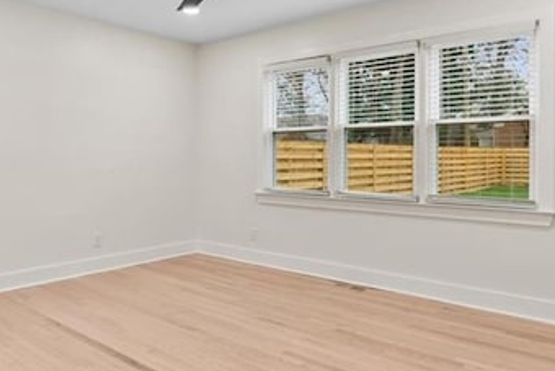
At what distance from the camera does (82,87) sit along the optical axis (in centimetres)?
471

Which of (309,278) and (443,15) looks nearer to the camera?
(443,15)

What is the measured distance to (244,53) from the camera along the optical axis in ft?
17.9

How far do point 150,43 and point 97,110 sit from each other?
3.45 feet

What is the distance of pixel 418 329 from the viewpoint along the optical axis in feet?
11.4

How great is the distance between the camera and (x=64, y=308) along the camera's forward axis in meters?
3.73

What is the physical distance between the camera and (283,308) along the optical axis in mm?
3874

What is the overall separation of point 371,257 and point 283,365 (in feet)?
6.43

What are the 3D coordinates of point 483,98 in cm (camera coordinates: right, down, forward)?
(161, -69, 393)

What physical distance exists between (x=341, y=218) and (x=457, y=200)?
1095mm

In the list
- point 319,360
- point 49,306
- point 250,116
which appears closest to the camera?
point 319,360

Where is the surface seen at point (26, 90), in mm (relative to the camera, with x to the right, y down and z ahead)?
(-2284, -862, 4260)

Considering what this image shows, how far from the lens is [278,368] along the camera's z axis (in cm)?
278

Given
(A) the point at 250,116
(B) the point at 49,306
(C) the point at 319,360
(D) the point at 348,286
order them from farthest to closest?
(A) the point at 250,116, (D) the point at 348,286, (B) the point at 49,306, (C) the point at 319,360

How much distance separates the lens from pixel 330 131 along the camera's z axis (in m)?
4.83

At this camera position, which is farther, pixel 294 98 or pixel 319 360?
pixel 294 98

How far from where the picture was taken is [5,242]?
4182 millimetres

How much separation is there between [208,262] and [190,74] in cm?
225

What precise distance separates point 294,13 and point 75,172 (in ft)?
8.72

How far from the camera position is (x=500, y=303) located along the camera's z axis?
388 centimetres

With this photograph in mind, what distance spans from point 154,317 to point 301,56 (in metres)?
2.90

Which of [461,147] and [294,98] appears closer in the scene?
[461,147]

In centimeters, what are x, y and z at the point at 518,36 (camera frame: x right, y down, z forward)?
(180, -113, 375)
